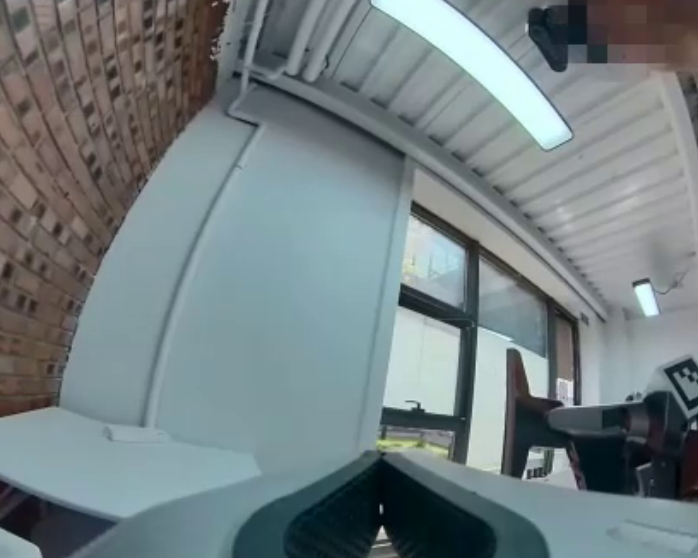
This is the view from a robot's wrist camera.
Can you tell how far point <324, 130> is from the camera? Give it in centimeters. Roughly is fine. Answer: Somewhere near 163 cm.
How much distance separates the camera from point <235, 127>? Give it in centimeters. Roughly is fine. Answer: About 137 cm from the camera.
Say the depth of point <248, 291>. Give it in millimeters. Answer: 1112 mm or so.
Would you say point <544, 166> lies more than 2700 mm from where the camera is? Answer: No.
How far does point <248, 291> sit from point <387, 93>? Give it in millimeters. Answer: About 1625 mm.
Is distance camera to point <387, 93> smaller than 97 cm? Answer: No.
